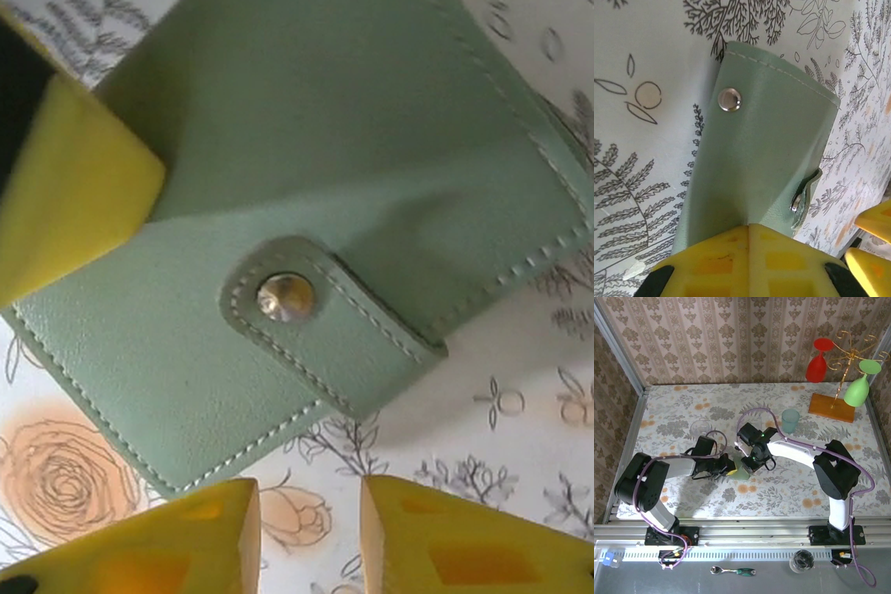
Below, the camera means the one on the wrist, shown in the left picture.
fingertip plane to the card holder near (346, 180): 1.3in
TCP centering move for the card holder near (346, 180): right: 0.3in, up: 1.6in
